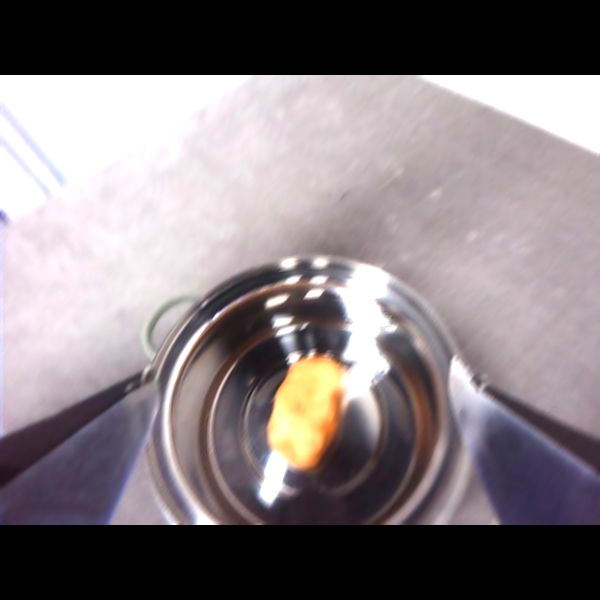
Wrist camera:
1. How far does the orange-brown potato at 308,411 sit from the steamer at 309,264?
12.0 cm
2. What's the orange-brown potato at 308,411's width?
5.6 cm
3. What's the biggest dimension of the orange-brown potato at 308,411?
9.3 cm
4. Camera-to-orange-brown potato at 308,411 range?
33.3 cm
